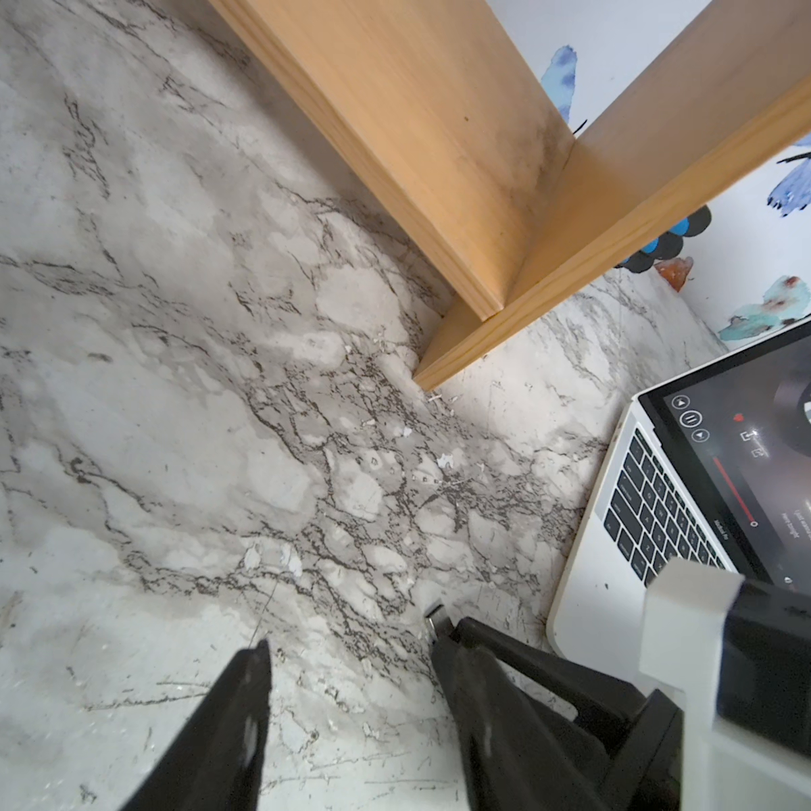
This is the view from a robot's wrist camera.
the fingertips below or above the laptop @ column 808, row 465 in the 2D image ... below
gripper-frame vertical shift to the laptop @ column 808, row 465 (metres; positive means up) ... -0.100
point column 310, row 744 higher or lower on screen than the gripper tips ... lower
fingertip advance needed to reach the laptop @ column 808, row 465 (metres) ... 0.227
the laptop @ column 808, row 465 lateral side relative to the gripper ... right
